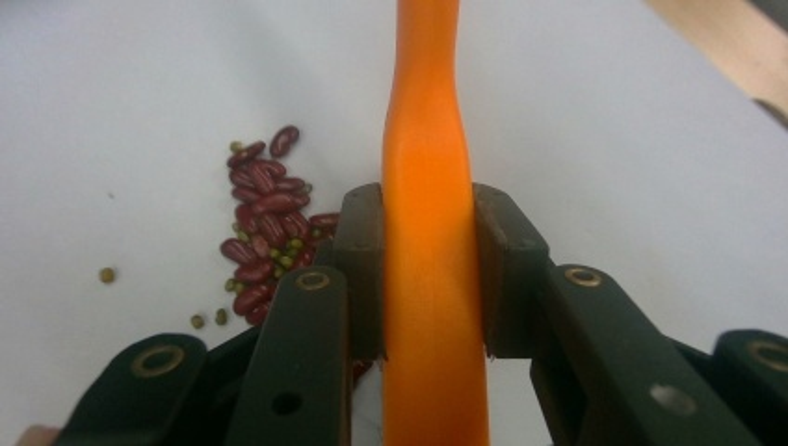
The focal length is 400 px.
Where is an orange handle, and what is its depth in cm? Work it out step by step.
Pixel: (433, 367)
Endpoints: (385, 222), (472, 222)
Span in the image = 472 − 385 = 87 px
Actual span ≈ 2.0 cm
Distance = focal length × actual span ÷ span in the image = 400 × 2.0 ÷ 87 = 9.2 cm
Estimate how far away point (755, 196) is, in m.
0.206
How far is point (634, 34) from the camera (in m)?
0.229
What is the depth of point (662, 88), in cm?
21.9
